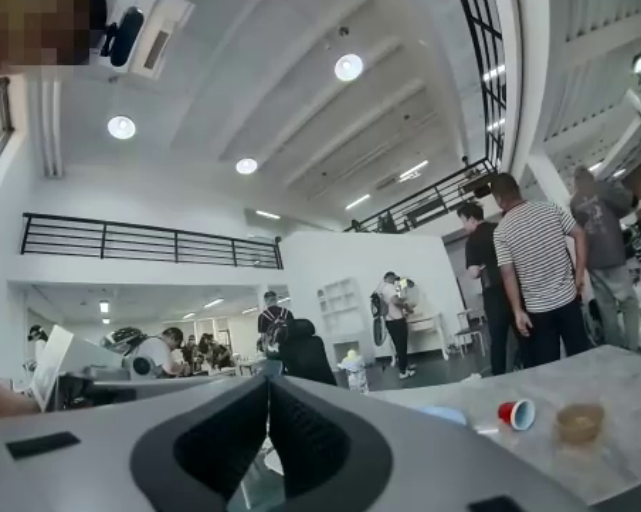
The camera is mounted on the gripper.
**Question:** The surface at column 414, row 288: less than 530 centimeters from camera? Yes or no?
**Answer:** yes

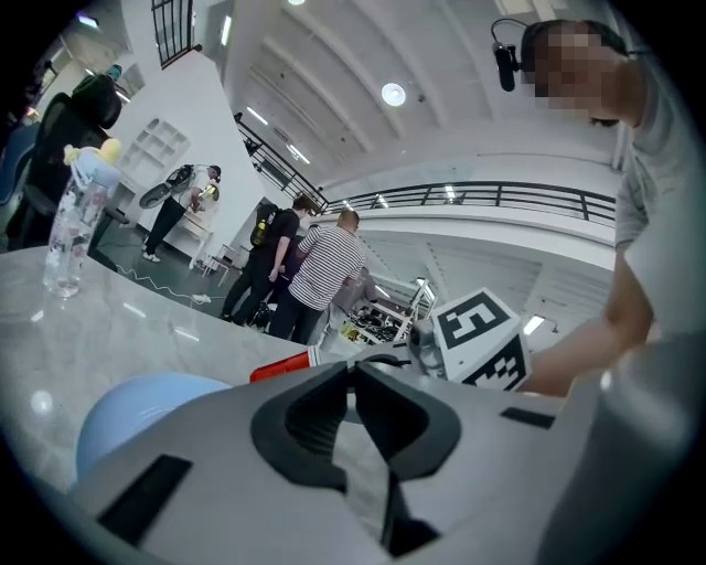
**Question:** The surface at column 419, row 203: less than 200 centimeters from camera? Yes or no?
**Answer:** no

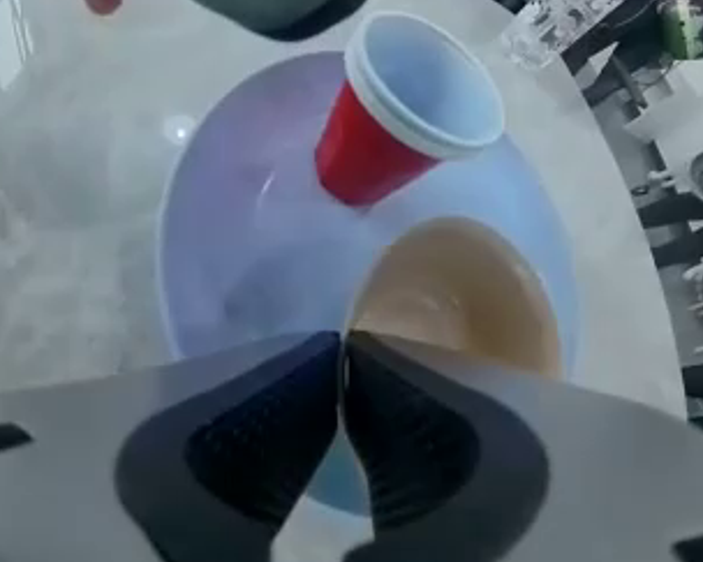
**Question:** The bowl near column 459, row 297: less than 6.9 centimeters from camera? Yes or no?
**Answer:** no

